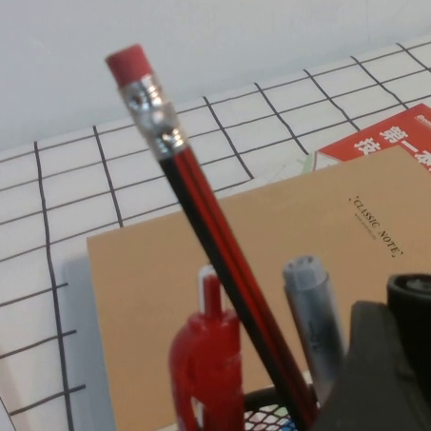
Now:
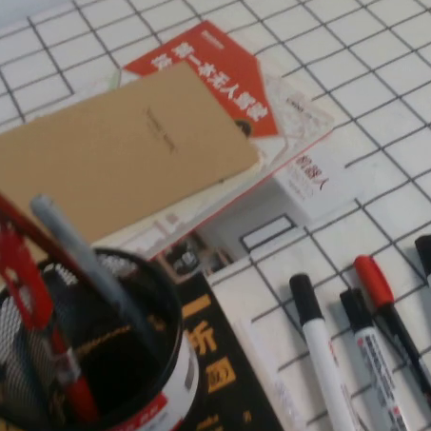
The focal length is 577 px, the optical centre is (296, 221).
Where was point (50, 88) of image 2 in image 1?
[226, 170]
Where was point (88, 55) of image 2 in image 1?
[270, 139]
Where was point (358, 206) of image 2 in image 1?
out of view
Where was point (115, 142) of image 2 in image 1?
[314, 236]
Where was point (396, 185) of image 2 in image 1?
out of view
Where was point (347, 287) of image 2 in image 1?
out of view
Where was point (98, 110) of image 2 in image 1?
[291, 196]
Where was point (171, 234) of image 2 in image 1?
hidden
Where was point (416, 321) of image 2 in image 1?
out of view
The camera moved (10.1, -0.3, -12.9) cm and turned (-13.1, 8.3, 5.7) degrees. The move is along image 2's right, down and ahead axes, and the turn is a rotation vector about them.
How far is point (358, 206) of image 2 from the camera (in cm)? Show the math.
Same point in image 1: out of view, so can't triangulate
Depth by eye ≈ 44.5 cm
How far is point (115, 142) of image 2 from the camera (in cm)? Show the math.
Same point in image 1: (314, 236)
Lens distortion: small
Without the rotation = (314, 236) rotated by (13.1, -8.3, -5.7) degrees = (224, 104)
Disparity in x = 224 − 115 = 109 px
Pixels from centre = 224 − 296 = -72 px
Depth = (focal length × move right − pixels from centre × move ahead) ÷ disparity = (577 × 10.1 − (-72) × (-12.9)) ÷ 109 = (5827.7 − 928.8) ÷ 109 = 4898.9 ÷ 109 = 44.9 cm
